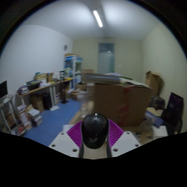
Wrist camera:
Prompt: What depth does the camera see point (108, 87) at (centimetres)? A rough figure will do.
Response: 41cm.

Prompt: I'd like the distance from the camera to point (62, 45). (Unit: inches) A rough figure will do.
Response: 111in.

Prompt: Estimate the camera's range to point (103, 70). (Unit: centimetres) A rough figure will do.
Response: 372cm.

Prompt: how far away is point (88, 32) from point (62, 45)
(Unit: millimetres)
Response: 1547mm.

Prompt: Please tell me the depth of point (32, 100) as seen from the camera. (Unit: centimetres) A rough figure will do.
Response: 158cm.

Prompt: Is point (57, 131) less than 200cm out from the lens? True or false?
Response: True.

